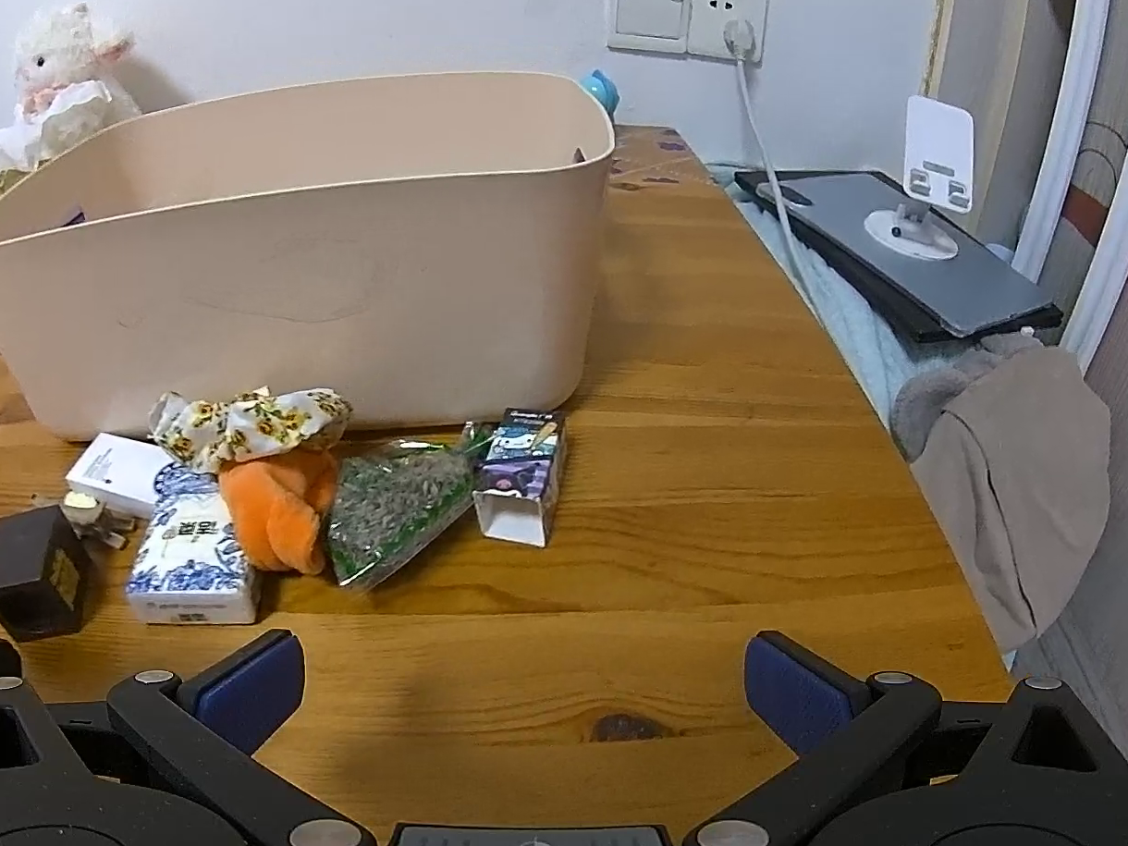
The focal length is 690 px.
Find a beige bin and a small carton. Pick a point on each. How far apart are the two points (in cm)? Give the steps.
Beige bin: at (317, 245), depth ≈ 21.8 cm
Small carton: at (522, 481), depth ≈ 24.2 cm
Difference in the image plane ≈ 10.6 cm
Depth difference = 24.2 - 21.8 = 2.4 cm
Total distance = sqrt(difference in the image plane^2 + depth difference^2) = sqrt(10.6^2 + 2.4^2) = 10.9 cm
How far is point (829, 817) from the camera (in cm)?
6.0
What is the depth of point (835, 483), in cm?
27.5
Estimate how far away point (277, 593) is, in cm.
23.4
